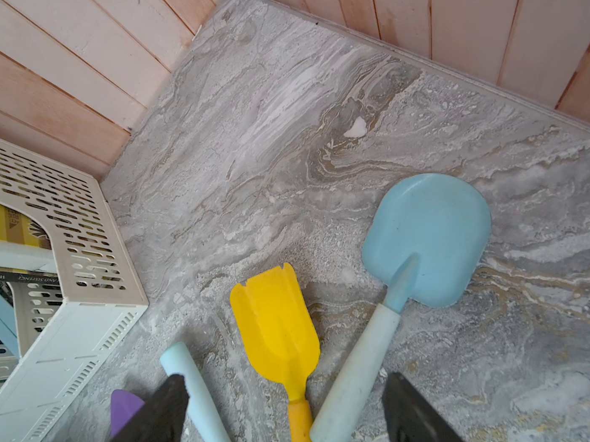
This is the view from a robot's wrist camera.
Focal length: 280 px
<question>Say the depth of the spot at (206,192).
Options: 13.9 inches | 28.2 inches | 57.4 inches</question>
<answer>13.9 inches</answer>
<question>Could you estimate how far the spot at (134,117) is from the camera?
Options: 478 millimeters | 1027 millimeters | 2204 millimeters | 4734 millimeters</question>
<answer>478 millimeters</answer>
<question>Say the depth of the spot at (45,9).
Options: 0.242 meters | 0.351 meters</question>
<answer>0.351 meters</answer>
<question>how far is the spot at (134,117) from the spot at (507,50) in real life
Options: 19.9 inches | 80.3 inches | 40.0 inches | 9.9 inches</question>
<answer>19.9 inches</answer>
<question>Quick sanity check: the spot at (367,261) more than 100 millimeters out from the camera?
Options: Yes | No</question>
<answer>Yes</answer>
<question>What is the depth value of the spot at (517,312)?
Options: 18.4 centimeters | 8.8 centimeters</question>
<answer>18.4 centimeters</answer>
